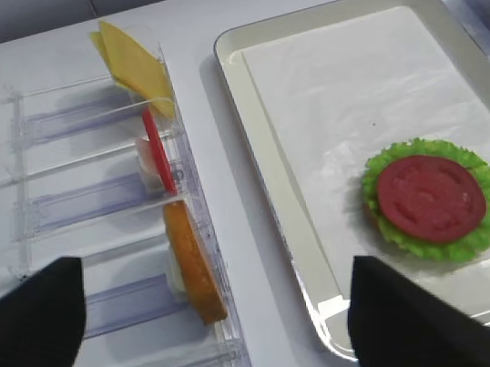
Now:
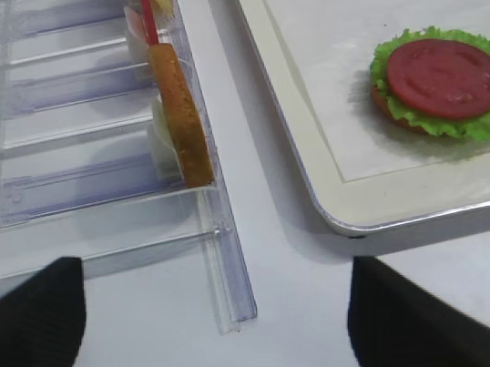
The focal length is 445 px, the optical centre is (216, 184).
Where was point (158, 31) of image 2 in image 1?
[163, 134]
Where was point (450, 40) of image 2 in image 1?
[434, 156]
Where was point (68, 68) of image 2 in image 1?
[83, 178]
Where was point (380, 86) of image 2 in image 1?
[371, 208]
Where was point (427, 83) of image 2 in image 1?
[413, 205]
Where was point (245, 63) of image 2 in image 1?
[246, 168]
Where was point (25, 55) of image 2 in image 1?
[40, 163]
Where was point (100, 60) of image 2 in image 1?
[111, 168]
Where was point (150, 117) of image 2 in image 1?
[163, 230]
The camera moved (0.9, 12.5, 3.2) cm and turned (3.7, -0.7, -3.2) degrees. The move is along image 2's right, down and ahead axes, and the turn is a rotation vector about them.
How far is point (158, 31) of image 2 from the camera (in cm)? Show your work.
In image 1: (163, 134)
Lens distortion: small
With the camera's turn undone = (163, 134) rotated by (-3.7, 0.7, 3.2) degrees = (171, 160)
Parallax in y = 160 − 31 = 129 px
Pixels from centre = 160 − 184 = -24 px
Depth = (focal length × move down − pixels from centre × move ahead) / parallax = (445 × 12.5 − (-24) × 3.2) / 129 = (5562.5 − (-76.8)) / 129 = 5639.3 / 129 = 43.7 cm
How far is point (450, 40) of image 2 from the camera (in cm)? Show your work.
In image 1: (434, 156)
Lens distortion: small
With the camera's turn undone = (434, 156) rotated by (-3.7, 0.7, 3.2) degrees = (441, 197)
Parallax in y = 197 − 40 = 157 px
Pixels from centre = 197 − 184 = 13 px
Depth = (focal length × move down − pixels from centre × move ahead) / parallax = (445 × 12.5 − 13 × 3.2) / 157 = (5562.5 − 41.6) / 157 = 5520.9 / 157 = 35.2 cm
